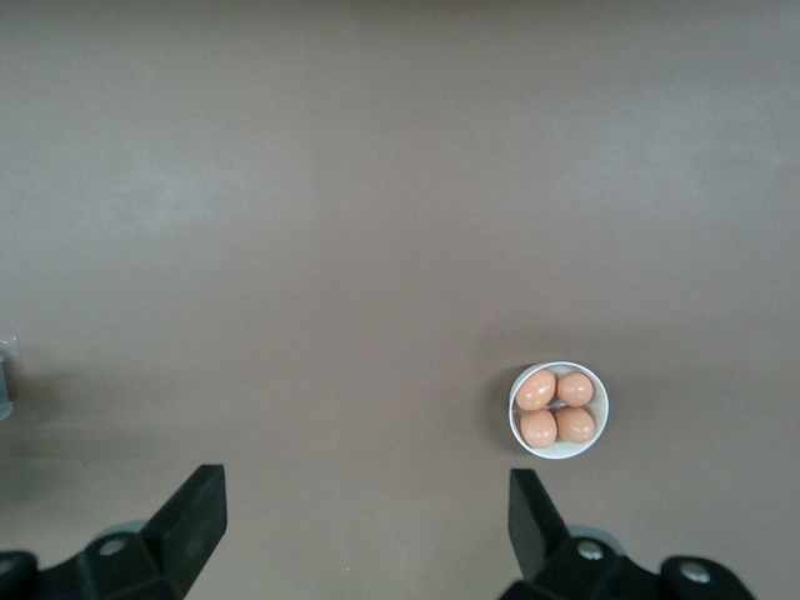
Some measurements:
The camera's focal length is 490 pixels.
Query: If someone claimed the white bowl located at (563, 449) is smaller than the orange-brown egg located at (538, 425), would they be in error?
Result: yes
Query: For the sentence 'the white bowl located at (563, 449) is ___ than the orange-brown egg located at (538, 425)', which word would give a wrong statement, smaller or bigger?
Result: smaller
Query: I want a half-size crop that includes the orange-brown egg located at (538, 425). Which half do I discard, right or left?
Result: left
